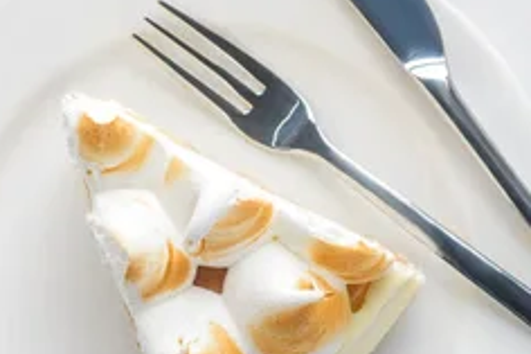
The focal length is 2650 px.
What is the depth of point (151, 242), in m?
0.681
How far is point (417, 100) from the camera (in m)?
0.709
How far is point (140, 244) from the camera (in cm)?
67.9
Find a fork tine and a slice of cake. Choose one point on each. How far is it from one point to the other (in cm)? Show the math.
Fork tine: at (226, 46), depth ≈ 70.8 cm
Slice of cake: at (226, 280), depth ≈ 68.6 cm
Difference across the image ≈ 6.3 cm
Depth difference = 70.8 − 68.6 = 2.2 cm
Total distance = √(difference across the image² + depth difference²) = √(6.3² + 2.2²) = 6.7 cm
